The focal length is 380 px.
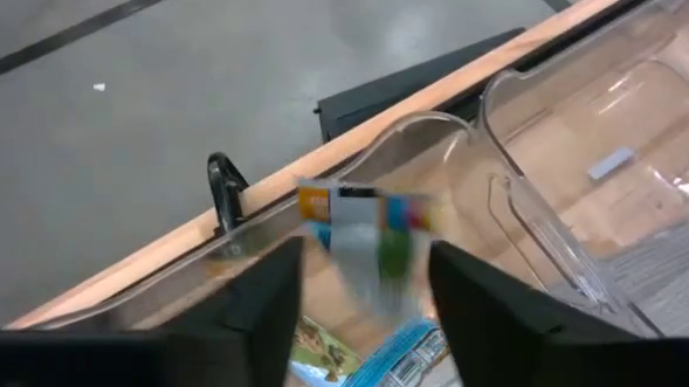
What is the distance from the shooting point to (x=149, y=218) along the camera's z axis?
3.835 ft

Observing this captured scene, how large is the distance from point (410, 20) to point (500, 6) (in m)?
0.356

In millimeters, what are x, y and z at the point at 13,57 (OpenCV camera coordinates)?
(-1221, -500, 1364)

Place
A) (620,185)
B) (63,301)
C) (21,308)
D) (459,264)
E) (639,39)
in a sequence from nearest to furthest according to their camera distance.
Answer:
(459,264) → (63,301) → (620,185) → (639,39) → (21,308)

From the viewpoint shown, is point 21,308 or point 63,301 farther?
point 21,308

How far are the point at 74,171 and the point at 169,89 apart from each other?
0.410 metres

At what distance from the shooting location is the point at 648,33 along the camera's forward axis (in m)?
0.333

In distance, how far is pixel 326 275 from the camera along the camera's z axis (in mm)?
270

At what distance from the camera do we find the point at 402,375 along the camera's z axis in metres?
0.226

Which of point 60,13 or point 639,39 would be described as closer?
point 639,39

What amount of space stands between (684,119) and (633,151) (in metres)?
0.055

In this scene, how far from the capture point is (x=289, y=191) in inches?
11.03

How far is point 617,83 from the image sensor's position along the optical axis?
12.51 inches

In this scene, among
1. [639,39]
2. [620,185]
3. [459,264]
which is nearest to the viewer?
[459,264]

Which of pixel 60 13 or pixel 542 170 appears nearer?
pixel 542 170

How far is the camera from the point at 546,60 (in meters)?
0.322

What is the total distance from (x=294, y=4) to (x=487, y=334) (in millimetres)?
1580

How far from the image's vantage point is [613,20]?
327 mm

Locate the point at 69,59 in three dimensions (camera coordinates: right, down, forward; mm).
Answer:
(-1009, -493, 1359)

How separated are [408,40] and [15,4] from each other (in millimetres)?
1507

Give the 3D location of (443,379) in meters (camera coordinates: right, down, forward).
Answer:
(0.065, 0.121, 0.247)

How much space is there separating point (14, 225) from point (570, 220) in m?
1.493

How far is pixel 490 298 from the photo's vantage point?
0.072m
